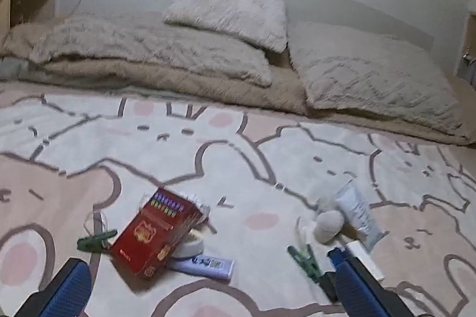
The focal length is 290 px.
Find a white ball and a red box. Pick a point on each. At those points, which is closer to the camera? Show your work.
White ball: at (328, 224), depth ≈ 34.1 cm
Red box: at (156, 239), depth ≈ 26.6 cm
Comparison: 26.6 < 34.1
Answer: red box
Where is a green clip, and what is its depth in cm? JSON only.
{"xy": [94, 241], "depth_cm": 29.0}
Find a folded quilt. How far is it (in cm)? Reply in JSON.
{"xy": [137, 51], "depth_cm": 68.9}
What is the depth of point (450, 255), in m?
0.335
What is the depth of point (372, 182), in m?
0.492
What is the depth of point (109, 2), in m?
0.968
